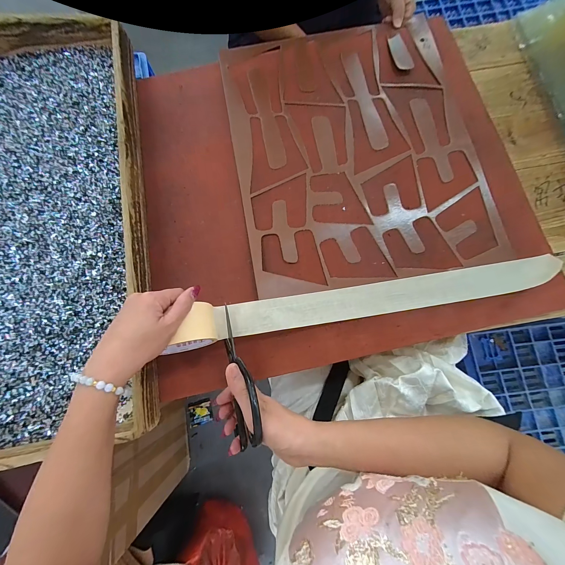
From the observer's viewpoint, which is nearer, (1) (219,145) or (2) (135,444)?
(1) (219,145)

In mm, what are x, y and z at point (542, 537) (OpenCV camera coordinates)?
(169, 166, 167)

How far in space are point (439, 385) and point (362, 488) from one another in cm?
22.6

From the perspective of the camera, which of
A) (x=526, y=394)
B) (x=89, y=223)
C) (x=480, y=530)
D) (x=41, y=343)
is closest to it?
(x=480, y=530)

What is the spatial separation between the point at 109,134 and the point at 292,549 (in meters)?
0.614

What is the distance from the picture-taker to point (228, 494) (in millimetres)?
1013

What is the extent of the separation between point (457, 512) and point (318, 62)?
0.671m

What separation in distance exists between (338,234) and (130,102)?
1.418 feet

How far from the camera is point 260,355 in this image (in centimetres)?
39.2

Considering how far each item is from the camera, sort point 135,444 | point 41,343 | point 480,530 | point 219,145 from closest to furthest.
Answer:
point 480,530, point 41,343, point 219,145, point 135,444

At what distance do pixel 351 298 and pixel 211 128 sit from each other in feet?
1.303

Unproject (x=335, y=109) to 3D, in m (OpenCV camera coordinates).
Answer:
(0.097, -0.316, 0.470)

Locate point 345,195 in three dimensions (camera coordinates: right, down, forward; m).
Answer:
(0.108, -0.149, 0.440)

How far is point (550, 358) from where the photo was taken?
2.084 feet

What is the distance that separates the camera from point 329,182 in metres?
0.445

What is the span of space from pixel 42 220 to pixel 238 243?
12.75 inches

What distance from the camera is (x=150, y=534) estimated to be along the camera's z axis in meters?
0.752

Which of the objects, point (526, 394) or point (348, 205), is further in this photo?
point (526, 394)

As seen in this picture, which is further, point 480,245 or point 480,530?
point 480,245

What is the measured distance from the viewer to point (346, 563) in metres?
0.188

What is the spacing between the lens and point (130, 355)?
0.269 metres

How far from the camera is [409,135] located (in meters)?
0.456

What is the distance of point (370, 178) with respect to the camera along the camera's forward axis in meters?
0.442
